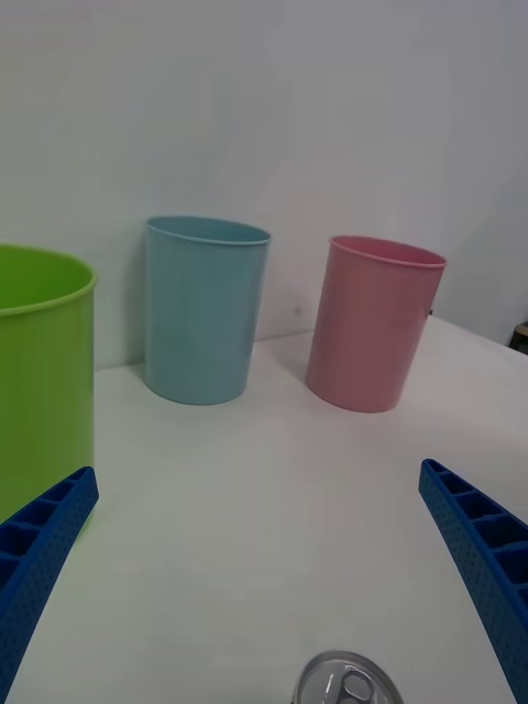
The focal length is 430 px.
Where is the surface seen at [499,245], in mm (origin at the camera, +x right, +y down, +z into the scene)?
(663, -303, 1199)

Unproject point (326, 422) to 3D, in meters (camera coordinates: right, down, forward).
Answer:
(0.088, 0.095, 0.596)

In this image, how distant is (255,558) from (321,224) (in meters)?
0.58

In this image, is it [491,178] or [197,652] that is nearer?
[197,652]

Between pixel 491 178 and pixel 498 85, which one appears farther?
pixel 491 178

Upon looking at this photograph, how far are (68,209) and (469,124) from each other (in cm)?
81.5

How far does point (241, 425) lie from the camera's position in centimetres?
56.4

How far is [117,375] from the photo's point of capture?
0.63 meters

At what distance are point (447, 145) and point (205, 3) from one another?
1.890 feet

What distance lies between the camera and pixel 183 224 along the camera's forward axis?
2.002 ft

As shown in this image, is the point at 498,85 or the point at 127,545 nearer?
the point at 127,545

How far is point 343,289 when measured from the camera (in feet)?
1.90

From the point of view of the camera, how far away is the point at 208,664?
0.29 m

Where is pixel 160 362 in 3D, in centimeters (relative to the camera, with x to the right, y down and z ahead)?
(-13.7, 1.1, 57.9)

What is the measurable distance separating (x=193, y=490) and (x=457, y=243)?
0.93 meters

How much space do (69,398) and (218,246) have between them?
0.838ft

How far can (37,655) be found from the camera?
0.947 feet

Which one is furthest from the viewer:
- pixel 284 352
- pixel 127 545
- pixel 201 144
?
pixel 284 352

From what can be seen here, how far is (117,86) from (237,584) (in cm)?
54.3

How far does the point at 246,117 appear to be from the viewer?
0.60m

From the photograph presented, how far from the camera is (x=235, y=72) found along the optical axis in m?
0.57

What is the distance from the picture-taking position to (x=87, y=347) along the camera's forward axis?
0.32 m

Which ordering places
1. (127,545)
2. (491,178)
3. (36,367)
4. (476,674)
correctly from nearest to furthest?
(36,367), (476,674), (127,545), (491,178)
